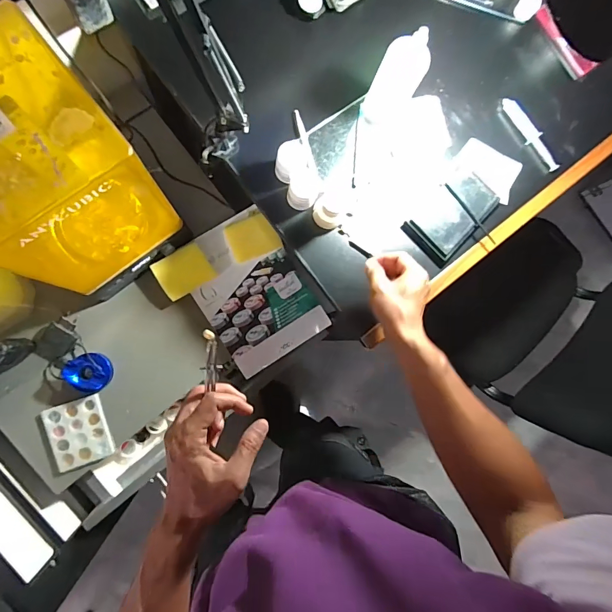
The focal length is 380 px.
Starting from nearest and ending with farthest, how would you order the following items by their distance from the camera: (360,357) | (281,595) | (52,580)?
(281,595)
(52,580)
(360,357)

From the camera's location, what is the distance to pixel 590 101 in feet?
2.319

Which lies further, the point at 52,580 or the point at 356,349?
the point at 356,349

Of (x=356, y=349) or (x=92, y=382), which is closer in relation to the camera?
(x=92, y=382)

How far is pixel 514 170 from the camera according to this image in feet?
2.151

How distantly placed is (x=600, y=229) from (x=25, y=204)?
6.246 feet

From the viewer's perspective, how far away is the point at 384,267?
53.7cm

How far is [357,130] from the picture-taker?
0.622 m

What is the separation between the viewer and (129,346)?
75.0 centimetres

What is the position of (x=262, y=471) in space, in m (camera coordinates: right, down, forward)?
(-0.155, 0.585, 1.334)

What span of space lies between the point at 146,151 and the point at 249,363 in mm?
464

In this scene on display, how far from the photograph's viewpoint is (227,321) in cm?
76.4

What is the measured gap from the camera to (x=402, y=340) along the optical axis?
46.9 cm

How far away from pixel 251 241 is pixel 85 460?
1.710 ft

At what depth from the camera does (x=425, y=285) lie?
19.44 inches

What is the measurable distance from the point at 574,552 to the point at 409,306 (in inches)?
11.00

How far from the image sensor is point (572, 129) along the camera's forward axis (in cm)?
69.3

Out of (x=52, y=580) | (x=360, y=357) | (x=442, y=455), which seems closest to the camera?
(x=442, y=455)

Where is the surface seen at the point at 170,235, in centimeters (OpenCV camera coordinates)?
(-24.8, -12.9, 69.1)

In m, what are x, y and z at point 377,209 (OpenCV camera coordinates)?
(0.117, -0.159, 0.621)

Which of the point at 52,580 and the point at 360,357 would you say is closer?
the point at 52,580

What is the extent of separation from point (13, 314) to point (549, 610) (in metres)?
0.832

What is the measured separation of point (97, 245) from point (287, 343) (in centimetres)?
39.2
